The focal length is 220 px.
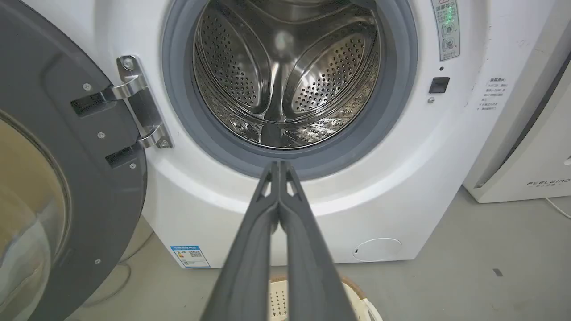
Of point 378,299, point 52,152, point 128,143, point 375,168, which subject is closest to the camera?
point 52,152

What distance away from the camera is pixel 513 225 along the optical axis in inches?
24.76

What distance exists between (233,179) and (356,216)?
25.2cm

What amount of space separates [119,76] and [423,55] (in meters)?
0.398

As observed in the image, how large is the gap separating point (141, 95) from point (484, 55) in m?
0.447

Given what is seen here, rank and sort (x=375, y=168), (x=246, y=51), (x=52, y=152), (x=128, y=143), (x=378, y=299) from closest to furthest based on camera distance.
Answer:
(x=52, y=152) < (x=128, y=143) < (x=375, y=168) < (x=378, y=299) < (x=246, y=51)

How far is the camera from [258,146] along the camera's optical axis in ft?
1.506

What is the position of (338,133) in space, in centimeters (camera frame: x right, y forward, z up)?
(11.0, 43.3, 4.3)

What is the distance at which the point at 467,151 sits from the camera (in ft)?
1.115

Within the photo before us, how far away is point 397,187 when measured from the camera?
1.266 ft

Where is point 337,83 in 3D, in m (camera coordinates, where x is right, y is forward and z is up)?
(0.173, 0.691, 0.227)

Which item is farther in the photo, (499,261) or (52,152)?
(499,261)

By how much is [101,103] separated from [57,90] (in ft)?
0.151

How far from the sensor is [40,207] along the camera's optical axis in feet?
0.734

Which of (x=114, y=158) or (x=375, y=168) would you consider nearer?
(x=114, y=158)

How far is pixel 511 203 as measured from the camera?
0.692 metres

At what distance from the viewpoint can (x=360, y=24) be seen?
589 millimetres

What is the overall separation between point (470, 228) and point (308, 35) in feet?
2.449

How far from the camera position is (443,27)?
0.834 ft

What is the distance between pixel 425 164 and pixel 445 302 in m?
0.386

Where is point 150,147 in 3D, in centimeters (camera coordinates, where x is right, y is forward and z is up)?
(-21.4, 35.0, 1.2)

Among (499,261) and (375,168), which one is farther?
(499,261)

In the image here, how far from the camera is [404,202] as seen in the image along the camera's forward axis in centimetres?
41.1
